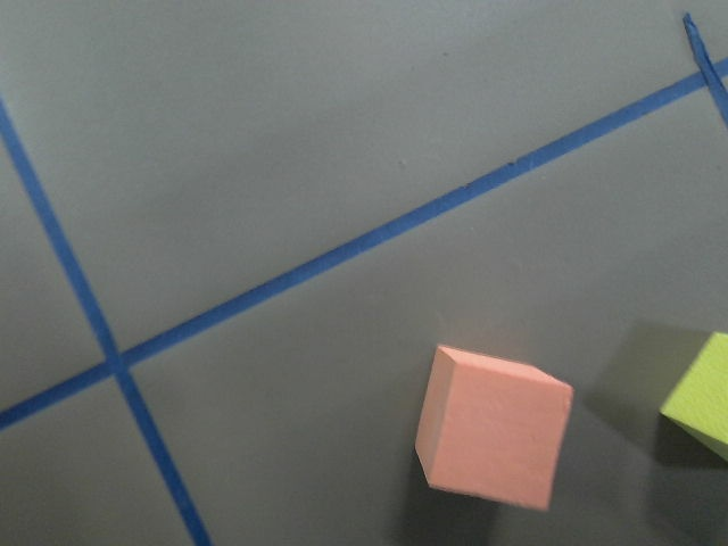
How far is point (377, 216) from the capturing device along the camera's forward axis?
0.32 metres

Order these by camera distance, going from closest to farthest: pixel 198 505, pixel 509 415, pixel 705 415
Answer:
pixel 509 415
pixel 705 415
pixel 198 505

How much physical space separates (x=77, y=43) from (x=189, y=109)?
0.08 metres

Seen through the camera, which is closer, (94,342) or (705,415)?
(705,415)

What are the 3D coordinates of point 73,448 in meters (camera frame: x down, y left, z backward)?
(0.103, 0.173, -0.314)

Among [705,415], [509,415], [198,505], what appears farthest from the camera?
[198,505]

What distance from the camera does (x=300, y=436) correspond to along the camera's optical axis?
0.32 m

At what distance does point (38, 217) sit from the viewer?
315 millimetres

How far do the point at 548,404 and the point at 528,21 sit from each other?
228mm

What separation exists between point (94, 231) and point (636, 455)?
13.85 inches

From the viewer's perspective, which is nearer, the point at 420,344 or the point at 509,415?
the point at 509,415

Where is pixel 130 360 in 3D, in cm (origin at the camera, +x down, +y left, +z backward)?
(5.0, 14.0, -31.5)

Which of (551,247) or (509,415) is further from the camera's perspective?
(551,247)

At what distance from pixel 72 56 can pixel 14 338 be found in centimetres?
17.3

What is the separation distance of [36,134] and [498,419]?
0.31 m

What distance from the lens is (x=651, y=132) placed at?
12.67 inches

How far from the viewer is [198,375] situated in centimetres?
31.6

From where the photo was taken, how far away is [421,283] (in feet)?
1.05

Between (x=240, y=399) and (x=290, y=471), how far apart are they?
0.05 metres

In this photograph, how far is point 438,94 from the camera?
1.053 feet

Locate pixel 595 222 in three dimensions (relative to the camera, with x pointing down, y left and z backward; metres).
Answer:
(-0.033, -0.140, -0.321)

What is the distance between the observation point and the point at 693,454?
1.046 ft

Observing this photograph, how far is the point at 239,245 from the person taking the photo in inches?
12.50
